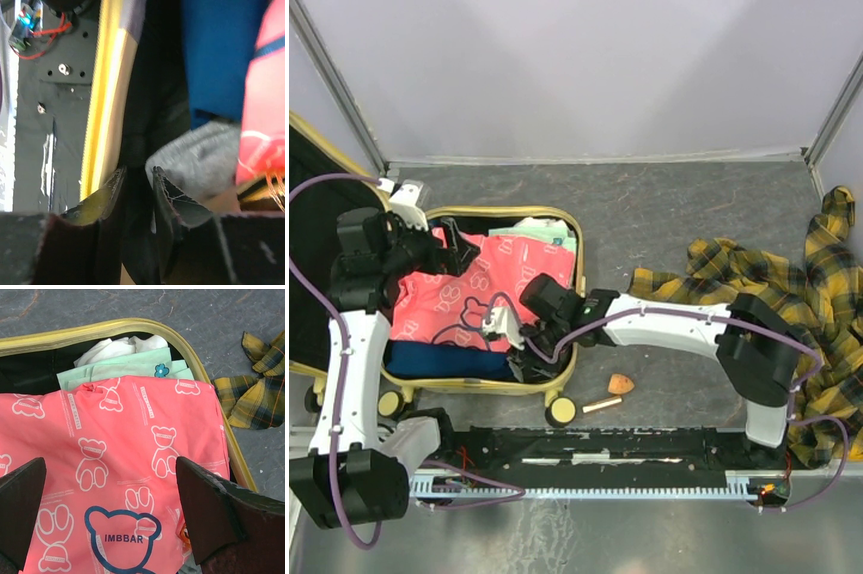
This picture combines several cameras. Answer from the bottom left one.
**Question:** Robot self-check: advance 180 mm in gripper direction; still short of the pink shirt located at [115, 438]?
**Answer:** No

